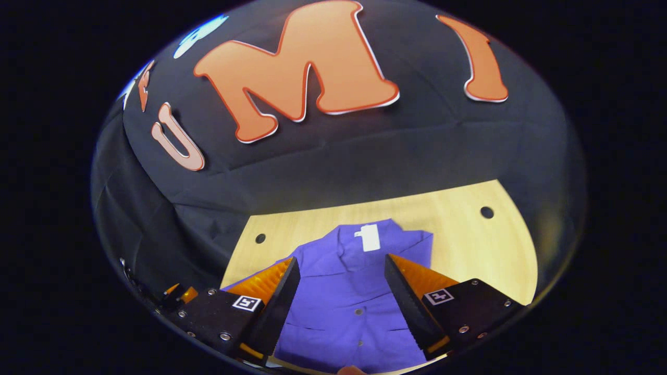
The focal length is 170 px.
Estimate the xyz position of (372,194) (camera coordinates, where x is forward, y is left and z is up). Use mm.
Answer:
(563, -133, -8)

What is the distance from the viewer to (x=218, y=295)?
63mm

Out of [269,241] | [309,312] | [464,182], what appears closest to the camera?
[309,312]

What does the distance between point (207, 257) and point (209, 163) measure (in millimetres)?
685

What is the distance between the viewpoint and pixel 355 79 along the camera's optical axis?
0.23m

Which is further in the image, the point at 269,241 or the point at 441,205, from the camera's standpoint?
the point at 269,241

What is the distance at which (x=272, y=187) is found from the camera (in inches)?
21.26

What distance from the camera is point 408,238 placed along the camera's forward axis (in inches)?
17.20

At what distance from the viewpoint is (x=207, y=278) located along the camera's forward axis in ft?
2.15

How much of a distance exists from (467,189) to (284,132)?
0.66 meters

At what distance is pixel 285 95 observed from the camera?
26.1 cm

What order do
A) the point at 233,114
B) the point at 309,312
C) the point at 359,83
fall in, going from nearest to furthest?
the point at 359,83
the point at 233,114
the point at 309,312

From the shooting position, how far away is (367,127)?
0.33 meters

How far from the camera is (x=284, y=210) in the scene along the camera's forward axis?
26.93 inches

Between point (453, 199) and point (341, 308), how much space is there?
1.760 feet

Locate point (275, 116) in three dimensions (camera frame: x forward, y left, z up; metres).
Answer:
(0.306, 0.124, 0.182)

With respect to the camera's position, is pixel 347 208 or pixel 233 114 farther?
pixel 347 208

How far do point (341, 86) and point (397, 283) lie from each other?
13.03 inches

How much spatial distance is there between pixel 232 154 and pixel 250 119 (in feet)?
0.52

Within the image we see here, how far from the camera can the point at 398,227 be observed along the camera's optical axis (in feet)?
1.58

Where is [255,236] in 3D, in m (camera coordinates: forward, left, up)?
(0.663, 0.348, -0.220)

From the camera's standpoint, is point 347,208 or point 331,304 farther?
point 347,208

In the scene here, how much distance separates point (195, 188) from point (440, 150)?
0.92m
